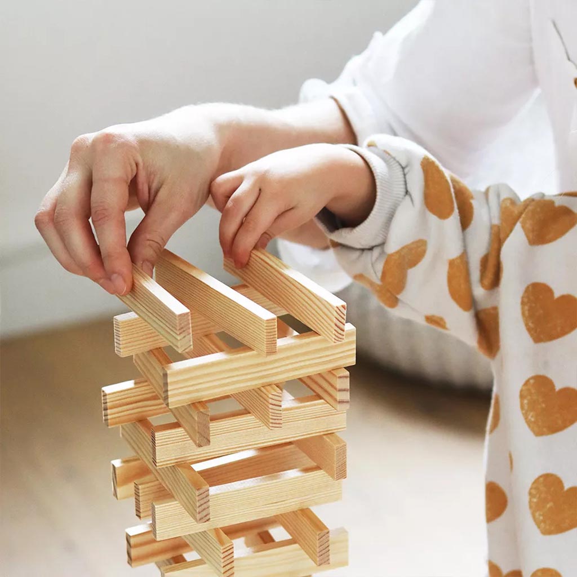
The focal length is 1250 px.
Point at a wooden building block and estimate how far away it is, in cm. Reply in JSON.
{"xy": [246, 431], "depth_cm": 74.0}
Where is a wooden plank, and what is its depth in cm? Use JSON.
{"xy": [254, 367], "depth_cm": 71.4}
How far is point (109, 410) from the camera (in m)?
0.774
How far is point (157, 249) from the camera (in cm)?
80.5
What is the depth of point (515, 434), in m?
0.928
